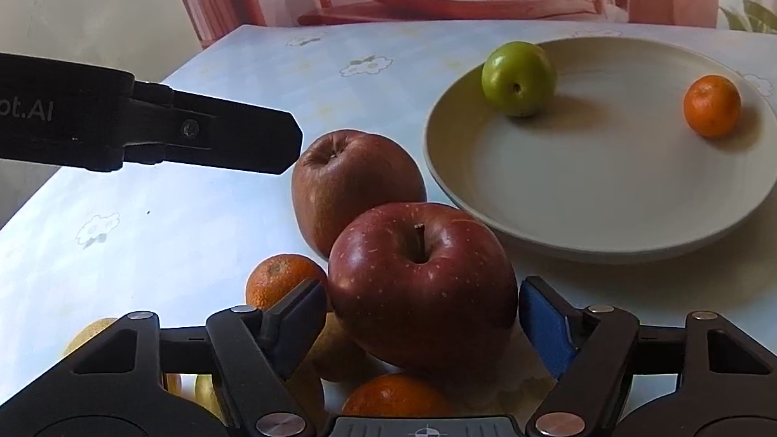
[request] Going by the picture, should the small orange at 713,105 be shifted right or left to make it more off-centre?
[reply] right
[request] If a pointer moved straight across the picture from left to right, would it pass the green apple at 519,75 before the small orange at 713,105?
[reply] yes
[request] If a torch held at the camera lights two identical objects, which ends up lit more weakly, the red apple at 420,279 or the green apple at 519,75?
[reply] the green apple
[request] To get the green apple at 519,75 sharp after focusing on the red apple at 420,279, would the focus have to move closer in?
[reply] no
